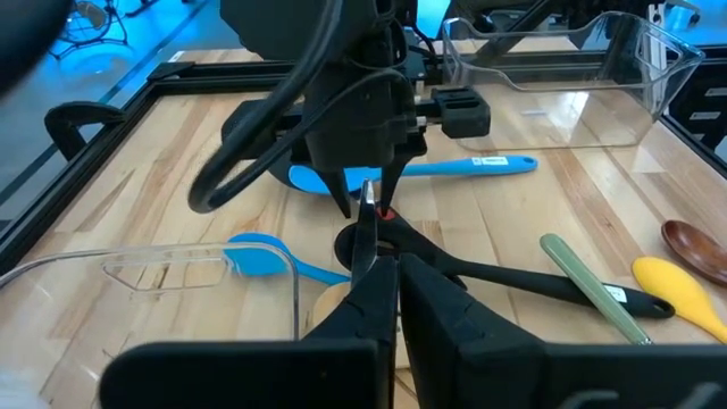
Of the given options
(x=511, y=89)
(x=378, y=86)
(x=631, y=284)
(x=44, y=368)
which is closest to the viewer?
(x=378, y=86)

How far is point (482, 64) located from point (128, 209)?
0.508 metres

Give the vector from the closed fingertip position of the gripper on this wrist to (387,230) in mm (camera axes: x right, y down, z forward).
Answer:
(9, 1, 219)

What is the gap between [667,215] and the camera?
361 mm

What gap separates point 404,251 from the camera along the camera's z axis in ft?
1.010

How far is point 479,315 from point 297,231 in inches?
12.16

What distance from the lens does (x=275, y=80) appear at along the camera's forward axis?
1.913 feet

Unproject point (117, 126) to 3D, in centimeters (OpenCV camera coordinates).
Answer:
(-33.6, -11.0, 49.4)

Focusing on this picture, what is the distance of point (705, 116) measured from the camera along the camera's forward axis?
60.1 cm

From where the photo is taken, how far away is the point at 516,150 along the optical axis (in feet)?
1.476

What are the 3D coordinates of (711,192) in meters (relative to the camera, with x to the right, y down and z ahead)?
(0.362, -0.016, 0.381)

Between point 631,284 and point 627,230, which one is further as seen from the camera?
point 627,230

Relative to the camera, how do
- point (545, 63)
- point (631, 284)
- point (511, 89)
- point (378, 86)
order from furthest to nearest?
point (545, 63)
point (511, 89)
point (631, 284)
point (378, 86)

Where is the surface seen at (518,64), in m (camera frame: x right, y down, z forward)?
(0.233, -0.220, 0.559)

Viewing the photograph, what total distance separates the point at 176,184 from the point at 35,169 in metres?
2.092

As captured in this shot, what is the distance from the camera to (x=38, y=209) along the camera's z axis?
14.80 inches

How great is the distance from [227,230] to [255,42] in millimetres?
249

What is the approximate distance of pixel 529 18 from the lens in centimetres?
51.5

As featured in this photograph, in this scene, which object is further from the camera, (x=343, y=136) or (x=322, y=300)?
(x=322, y=300)

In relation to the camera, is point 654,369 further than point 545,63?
No

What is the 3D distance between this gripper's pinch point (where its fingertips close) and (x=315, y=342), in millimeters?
75

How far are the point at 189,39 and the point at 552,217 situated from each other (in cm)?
351.4

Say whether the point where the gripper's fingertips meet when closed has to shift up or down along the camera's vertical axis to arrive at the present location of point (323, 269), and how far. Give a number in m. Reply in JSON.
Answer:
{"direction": "down", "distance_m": 0.034}

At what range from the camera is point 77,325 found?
0.973 ft

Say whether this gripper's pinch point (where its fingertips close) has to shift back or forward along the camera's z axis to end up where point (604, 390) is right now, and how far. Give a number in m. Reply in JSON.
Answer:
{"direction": "back", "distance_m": 0.073}

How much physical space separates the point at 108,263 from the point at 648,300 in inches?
18.18

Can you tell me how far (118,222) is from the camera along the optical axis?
1.253 ft
